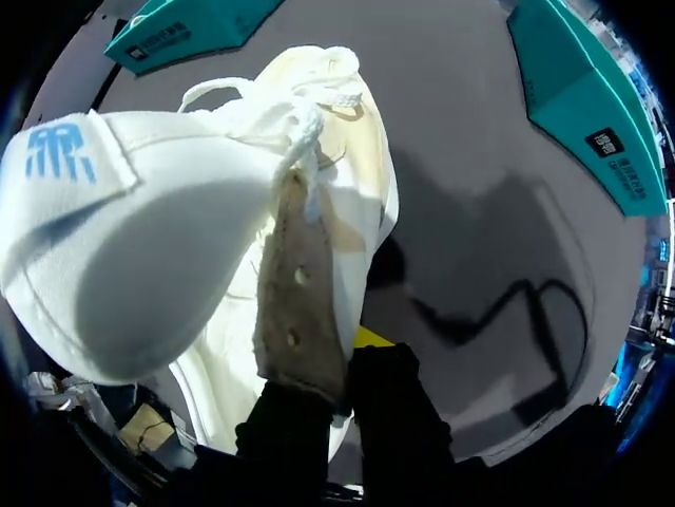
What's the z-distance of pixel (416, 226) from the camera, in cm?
19.4
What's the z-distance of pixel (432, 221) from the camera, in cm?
19.3
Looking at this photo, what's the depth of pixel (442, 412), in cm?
19.2
